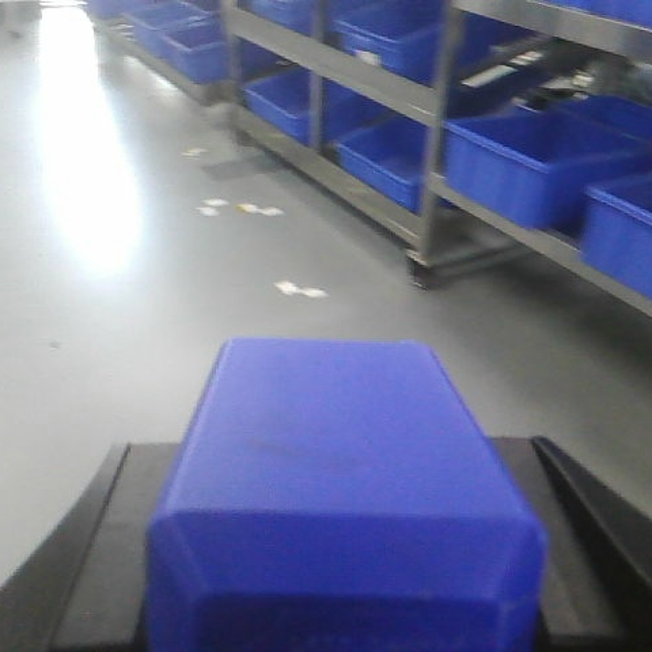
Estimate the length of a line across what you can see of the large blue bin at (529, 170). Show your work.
Actual size ~ 49.1 cm
Endpoints: (446, 170), (645, 170)
Apparent size = 645 - 446 = 199 px
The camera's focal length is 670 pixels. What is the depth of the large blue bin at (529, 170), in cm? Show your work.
Depth = focal length * actual size / apparent size = 670 * 49.1 / 199 = 165.3 cm
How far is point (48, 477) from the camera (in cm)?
140.6
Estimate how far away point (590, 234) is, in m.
1.458
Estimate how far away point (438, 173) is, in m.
1.894
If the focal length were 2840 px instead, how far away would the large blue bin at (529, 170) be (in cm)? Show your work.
Depth = focal length * actual size / apparent size = 2840 * 49.1 / 199 = 700.7 cm
